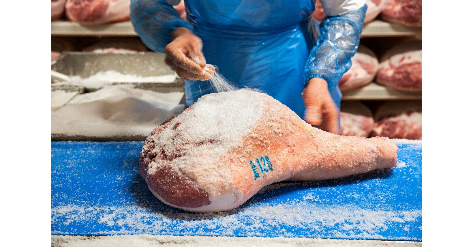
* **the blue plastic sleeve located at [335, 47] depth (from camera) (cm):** 162.3
